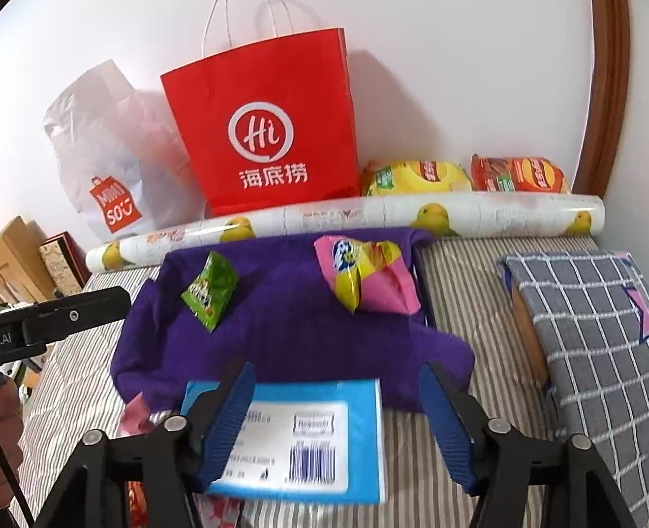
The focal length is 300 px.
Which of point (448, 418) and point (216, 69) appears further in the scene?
point (216, 69)

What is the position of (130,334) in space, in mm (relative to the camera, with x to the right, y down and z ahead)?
(-225, 77, 291)

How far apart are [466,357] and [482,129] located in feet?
1.339

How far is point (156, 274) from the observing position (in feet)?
1.409

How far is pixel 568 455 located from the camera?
1.87 inches

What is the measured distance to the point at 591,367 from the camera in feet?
0.615

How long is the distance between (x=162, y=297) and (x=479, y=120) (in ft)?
1.809

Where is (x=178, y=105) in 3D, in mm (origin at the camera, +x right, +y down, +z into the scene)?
(-188, -206, 319)

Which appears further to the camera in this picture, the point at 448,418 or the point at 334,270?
the point at 334,270

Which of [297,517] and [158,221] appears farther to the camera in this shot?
[158,221]

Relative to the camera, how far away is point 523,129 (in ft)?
1.367

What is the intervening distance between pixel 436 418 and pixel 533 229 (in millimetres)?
373

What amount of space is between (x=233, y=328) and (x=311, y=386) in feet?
0.501

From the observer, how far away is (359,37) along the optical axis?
1.181 ft

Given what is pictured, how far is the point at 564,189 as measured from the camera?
1.226ft

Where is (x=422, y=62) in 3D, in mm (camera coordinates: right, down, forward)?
(147, -316, 376)

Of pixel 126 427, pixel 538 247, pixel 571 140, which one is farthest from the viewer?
pixel 571 140

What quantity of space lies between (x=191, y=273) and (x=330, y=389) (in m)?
0.283

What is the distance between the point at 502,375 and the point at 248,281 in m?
0.310

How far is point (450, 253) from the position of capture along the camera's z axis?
14.57 inches

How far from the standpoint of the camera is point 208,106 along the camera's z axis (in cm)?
32.4

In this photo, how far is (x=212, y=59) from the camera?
281 millimetres

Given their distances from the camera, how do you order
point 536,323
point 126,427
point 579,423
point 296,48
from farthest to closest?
point 296,48
point 536,323
point 126,427
point 579,423
